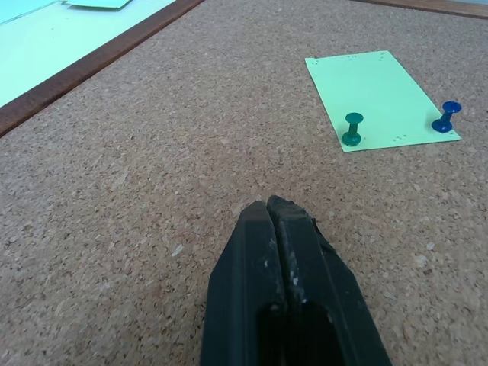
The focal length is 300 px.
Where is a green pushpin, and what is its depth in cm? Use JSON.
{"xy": [352, 130], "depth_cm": 12.5}
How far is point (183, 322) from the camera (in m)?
0.086
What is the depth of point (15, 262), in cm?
10.0
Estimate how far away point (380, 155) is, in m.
0.124
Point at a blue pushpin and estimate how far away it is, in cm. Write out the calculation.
Location: (446, 117)
Edge pixels: (439, 132), (454, 101)
Apparent size = √((454 - 439)² + (132 - 101)²) = 34 px
Actual size ≈ 1.4 cm
Distance from the camera = focal length · actual size / apparent size = 300 · 1.4 / 34 = 12.4 cm
